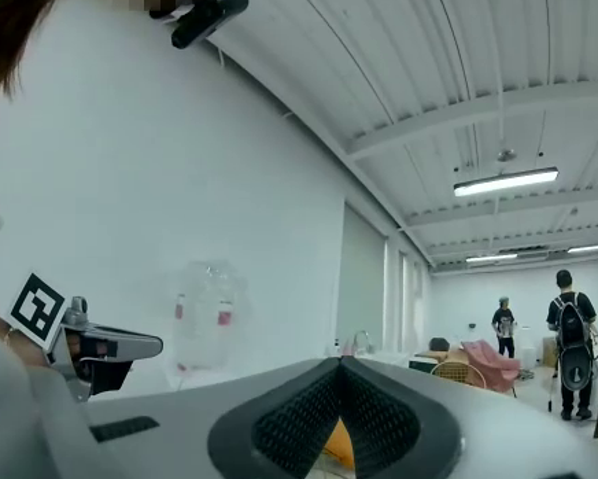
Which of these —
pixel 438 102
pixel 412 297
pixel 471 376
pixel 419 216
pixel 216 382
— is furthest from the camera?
pixel 412 297

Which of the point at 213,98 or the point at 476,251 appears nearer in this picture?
the point at 213,98

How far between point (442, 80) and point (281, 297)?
2040 millimetres

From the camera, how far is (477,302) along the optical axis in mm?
3325

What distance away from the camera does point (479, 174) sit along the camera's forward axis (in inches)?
74.95

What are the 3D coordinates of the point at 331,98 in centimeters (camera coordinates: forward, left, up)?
(160.6, -23.4, 122.8)

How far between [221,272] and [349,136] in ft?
5.976

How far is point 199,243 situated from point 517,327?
18.858ft

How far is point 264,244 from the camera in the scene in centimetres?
133.1

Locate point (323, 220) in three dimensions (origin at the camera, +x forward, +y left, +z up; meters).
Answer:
(1.815, -0.208, 0.171)

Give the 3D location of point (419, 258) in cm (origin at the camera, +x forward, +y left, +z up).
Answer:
(386.8, -251.7, -38.6)

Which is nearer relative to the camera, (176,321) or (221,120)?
(176,321)

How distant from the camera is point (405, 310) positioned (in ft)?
10.609

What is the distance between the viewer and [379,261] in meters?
2.961

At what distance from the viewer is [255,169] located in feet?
4.516

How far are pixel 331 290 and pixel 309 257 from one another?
37.7cm

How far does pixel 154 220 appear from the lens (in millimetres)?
898

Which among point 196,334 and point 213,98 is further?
point 213,98

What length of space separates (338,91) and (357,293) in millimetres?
2091

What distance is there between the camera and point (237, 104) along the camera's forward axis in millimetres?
1329

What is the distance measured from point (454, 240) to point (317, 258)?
3602mm

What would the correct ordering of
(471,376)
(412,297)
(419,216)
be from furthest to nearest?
1. (412,297)
2. (419,216)
3. (471,376)

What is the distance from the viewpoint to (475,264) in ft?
11.482
